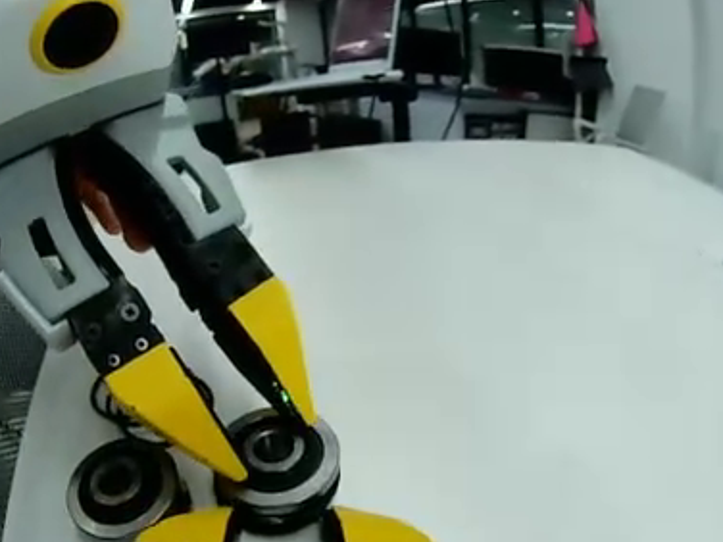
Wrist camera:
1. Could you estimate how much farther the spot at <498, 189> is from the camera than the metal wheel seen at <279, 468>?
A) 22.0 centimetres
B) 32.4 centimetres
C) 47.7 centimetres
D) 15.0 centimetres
B
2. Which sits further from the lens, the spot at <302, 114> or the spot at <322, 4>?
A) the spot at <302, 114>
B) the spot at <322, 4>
B
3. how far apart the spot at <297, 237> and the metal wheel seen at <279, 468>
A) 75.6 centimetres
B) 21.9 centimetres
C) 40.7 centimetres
B
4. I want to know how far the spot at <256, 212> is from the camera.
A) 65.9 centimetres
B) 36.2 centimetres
B
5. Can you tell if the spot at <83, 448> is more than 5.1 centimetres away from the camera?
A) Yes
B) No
A
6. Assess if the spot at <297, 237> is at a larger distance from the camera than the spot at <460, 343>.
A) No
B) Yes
B
